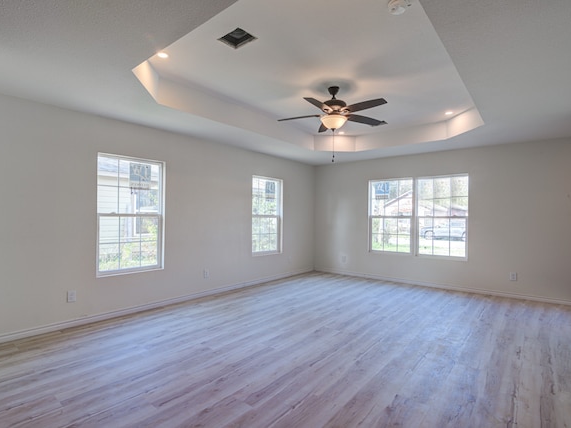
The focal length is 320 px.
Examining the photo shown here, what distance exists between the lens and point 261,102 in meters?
4.18

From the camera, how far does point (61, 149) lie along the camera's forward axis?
11.5 ft

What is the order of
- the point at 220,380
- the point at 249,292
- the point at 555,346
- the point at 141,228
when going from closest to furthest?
the point at 220,380, the point at 555,346, the point at 141,228, the point at 249,292

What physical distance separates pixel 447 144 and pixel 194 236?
4.29 meters

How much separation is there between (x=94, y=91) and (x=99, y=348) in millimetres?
2452

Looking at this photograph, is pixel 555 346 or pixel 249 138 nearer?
pixel 555 346

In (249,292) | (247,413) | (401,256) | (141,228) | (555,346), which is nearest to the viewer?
(247,413)

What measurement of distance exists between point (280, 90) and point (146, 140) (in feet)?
6.31

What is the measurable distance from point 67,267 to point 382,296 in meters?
4.33

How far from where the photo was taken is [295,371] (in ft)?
8.77

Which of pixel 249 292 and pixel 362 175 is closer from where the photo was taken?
pixel 249 292

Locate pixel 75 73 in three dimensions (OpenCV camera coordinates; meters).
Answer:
(-1.78, -1.19, 2.70)

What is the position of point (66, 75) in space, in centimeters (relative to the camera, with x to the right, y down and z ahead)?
(-188, -119, 273)

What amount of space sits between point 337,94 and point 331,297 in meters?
2.97

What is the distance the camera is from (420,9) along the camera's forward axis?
90.7 inches

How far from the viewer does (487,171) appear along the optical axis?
5.46 m

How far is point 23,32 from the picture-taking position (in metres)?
2.09

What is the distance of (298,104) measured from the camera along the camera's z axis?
4.23 metres

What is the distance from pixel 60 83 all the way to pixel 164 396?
9.23 feet

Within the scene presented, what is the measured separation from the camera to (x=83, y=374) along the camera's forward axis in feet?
8.27

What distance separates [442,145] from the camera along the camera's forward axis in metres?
5.42

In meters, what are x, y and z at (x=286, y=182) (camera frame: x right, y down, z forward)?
(0.02, -0.65, 6.69)

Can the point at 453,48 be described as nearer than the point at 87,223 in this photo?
Yes
